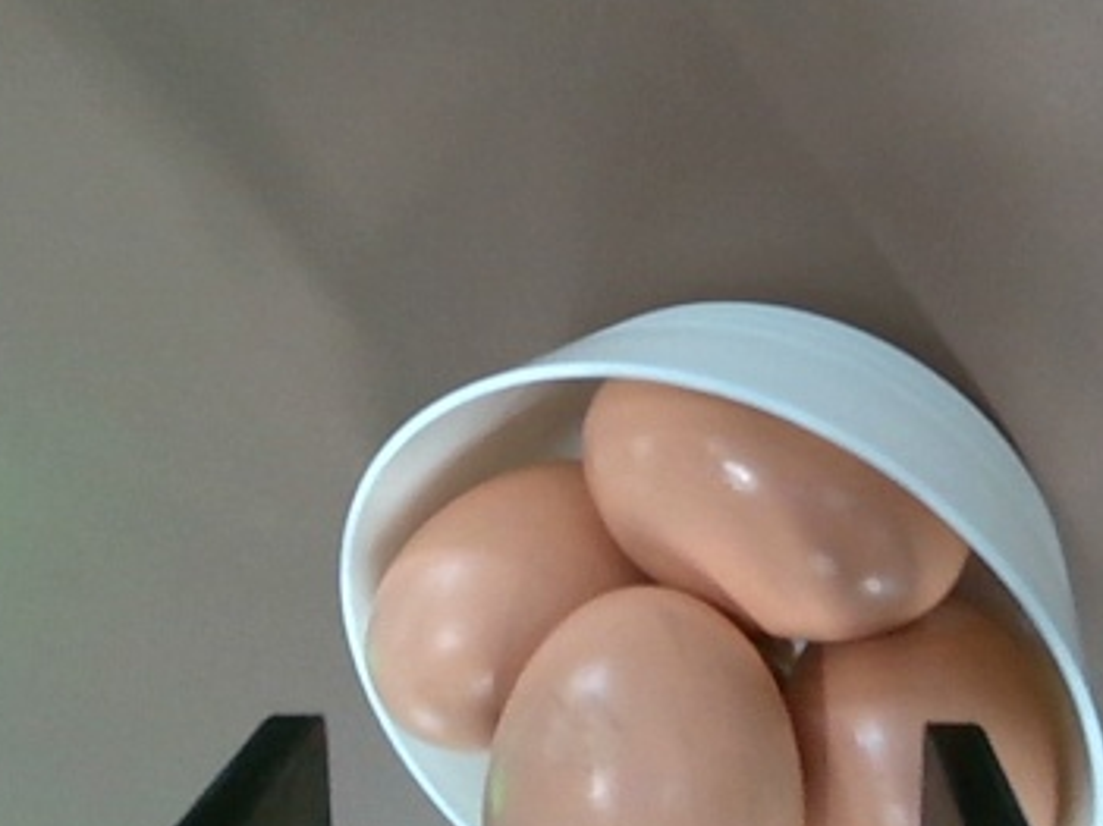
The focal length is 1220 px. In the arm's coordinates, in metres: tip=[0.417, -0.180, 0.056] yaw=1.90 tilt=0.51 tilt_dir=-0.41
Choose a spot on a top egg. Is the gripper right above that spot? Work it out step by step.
Top egg: at (648, 805)
Spot straight below the gripper: (634, 764)
Gap right in the picture ≈ 0.006 m
Gap up in the picture ≈ 0.004 m
Picture right, in the arm's axes = (cos(yaw), sin(yaw)) = (cos(1.90), sin(1.90)) = (-0.323, 0.946)
Picture up, in the arm's axes = (-sin(yaw), cos(yaw)) = (-0.946, -0.323)
Move = gap right * picture right + gap up * picture up = 0.006 * (-0.323, 0.946) + 0.004 * (-0.946, -0.323) = (-0.006, 0.004) m
New position = tip + move = (0.417, -0.180) + (-0.006, 0.004) = (0.411, -0.176) m
Length of the move = sqrt((-0.006)^2 + 0.004^2) = 0.007 m
Lined up (within 0.02 m)? 0.007 < 0.02, so yes
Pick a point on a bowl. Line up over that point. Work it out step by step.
Bowl: at (740, 353)
Spot straight below the gripper: (634, 764)
Gap right in the picture ≈ 0.003 m
Gap up in the picture ≈ 0.046 m
Picture right, in the arm's axes = (cos(yaw), sin(yaw)) = (cos(1.90), sin(1.90)) = (-0.323, 0.946)
Picture up, in the arm's axes = (-sin(yaw), cos(yaw)) = (-0.946, -0.323)
Move = gap right * picture right + gap up * picture up = 0.003 * (-0.323, 0.946) + 0.046 * (-0.946, -0.323) = (-0.044, -0.012) m
New position = tip + move = (0.417, -0.180) + (-0.044, -0.012) = (0.373, -0.192) m
Length of the move = sqrt((-0.044)^2 + (-0.012)^2) = 0.046 m
Already lined up (within 0.02 m)? 0.046 >= 0.02, so no
